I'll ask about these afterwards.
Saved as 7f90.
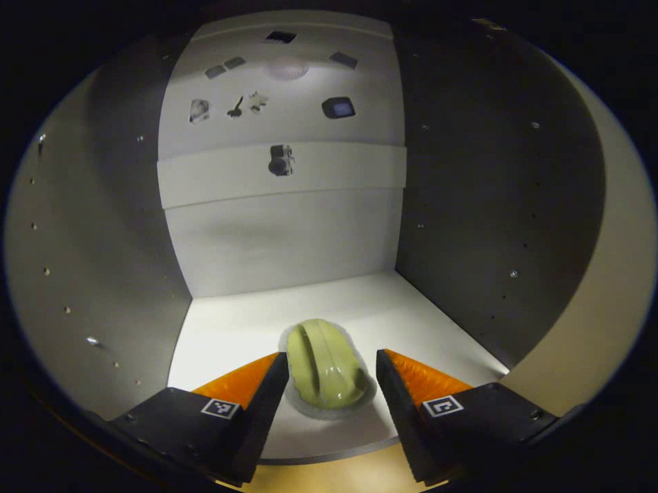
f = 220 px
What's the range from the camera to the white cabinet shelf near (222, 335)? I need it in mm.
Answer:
234
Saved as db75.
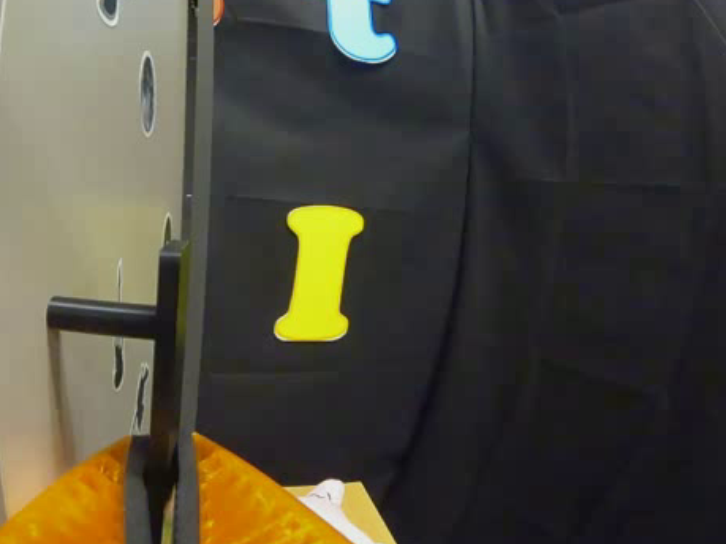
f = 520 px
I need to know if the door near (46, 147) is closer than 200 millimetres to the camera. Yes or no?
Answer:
Yes
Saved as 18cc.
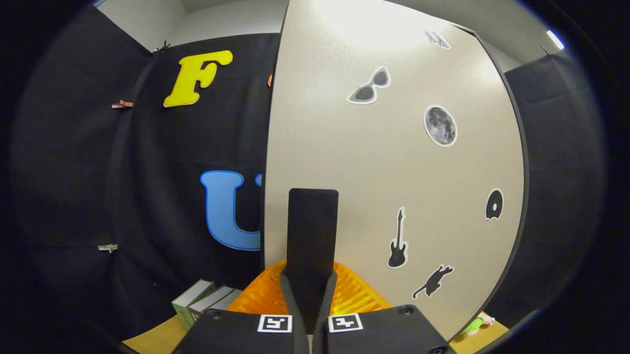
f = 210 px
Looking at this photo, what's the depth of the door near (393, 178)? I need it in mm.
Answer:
156
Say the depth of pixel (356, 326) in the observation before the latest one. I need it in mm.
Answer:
1040
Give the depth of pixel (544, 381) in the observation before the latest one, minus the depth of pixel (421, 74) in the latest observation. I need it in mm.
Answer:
758
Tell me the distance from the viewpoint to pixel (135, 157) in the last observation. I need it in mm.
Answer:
647
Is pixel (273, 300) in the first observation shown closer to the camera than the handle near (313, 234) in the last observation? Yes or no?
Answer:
No
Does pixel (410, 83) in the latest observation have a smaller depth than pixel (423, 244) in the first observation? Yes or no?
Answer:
Yes
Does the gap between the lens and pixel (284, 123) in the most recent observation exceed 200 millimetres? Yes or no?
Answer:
No
